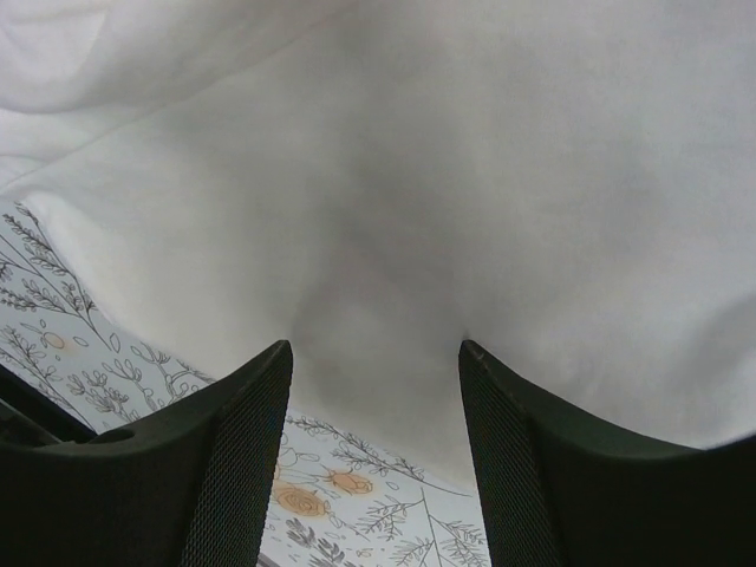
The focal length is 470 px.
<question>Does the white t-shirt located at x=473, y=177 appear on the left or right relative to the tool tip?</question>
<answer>Right</answer>
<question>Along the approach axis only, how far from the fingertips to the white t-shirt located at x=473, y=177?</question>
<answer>1.6 cm</answer>
